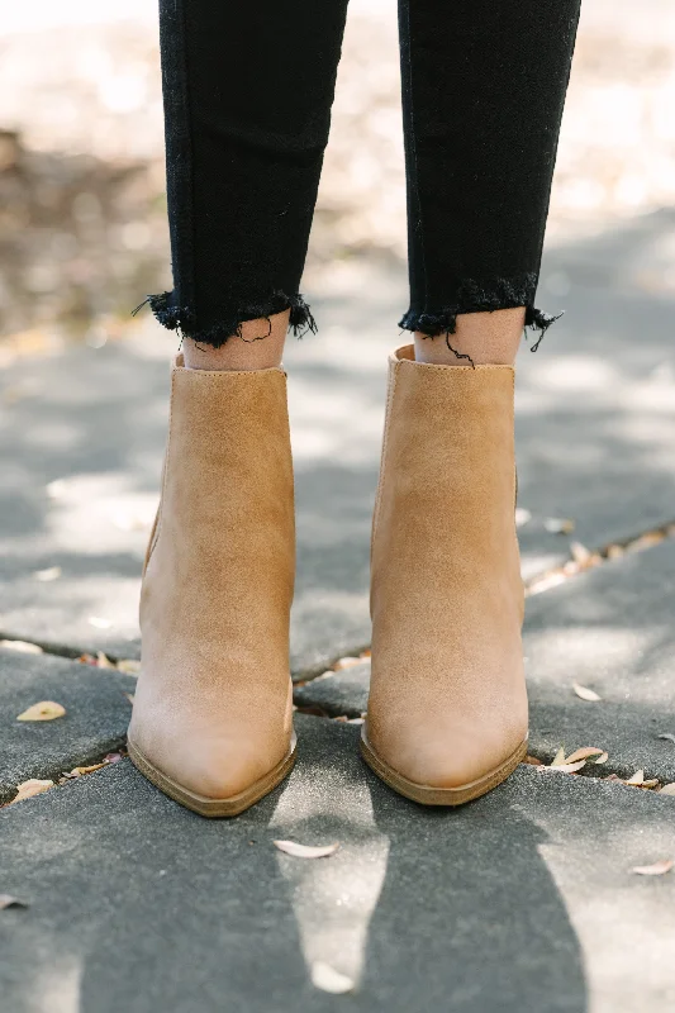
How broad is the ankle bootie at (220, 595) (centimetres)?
8.7cm
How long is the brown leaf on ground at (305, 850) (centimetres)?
3.4cm
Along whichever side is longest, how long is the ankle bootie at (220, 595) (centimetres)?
25.5cm
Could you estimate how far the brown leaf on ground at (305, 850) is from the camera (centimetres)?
107.9cm
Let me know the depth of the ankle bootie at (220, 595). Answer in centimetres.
114.9cm
